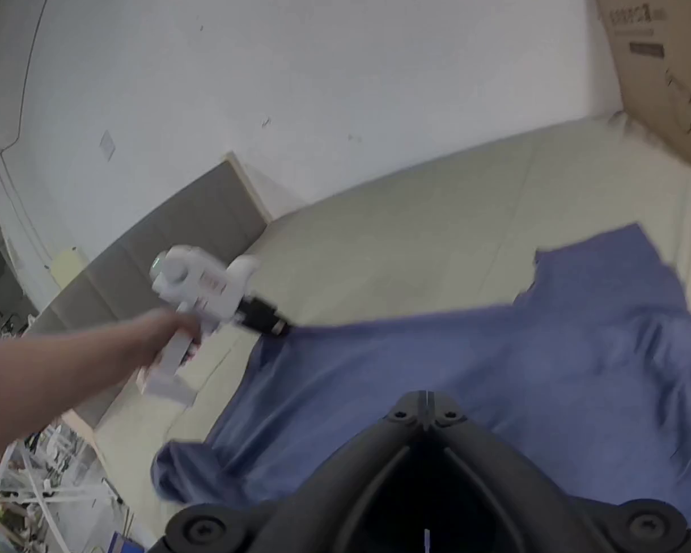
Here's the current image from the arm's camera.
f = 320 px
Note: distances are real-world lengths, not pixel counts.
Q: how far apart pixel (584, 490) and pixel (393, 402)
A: 22 centimeters
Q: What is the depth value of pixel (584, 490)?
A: 16 centimeters
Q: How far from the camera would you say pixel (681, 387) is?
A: 15 centimeters
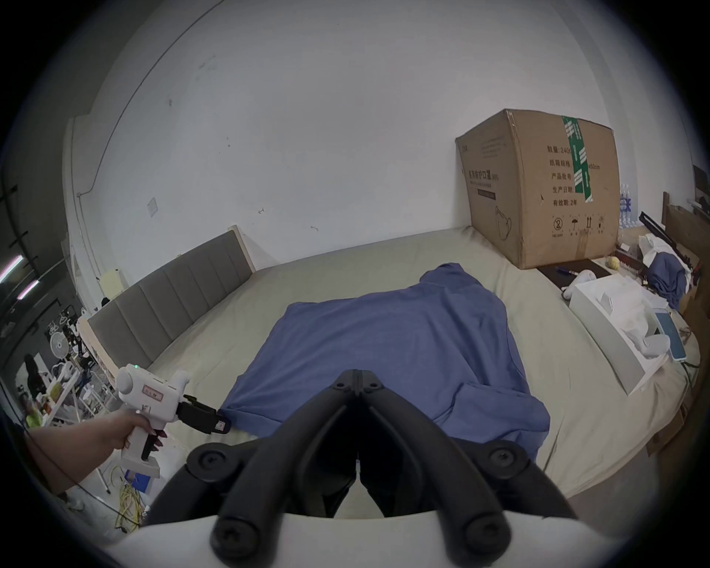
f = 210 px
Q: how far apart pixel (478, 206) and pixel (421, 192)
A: 32 centimeters
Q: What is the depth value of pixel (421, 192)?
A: 104 centimeters
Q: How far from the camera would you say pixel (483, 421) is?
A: 22 centimeters
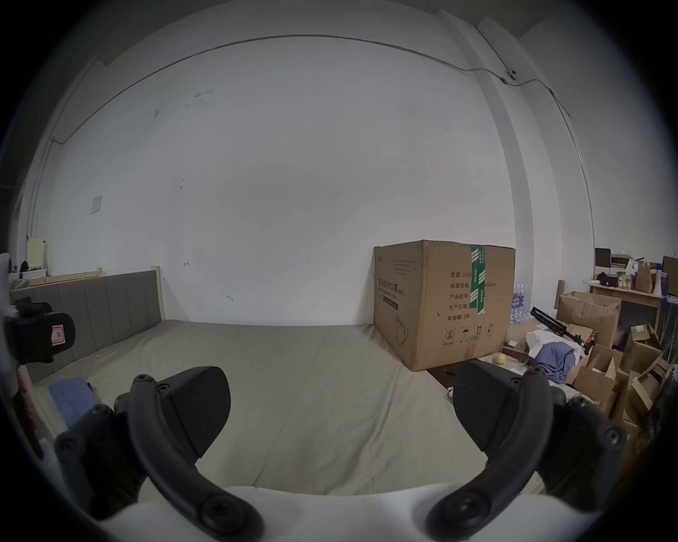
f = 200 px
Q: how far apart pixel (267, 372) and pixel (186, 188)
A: 131 centimeters
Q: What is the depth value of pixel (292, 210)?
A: 117 centimeters
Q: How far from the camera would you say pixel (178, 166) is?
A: 103 centimeters
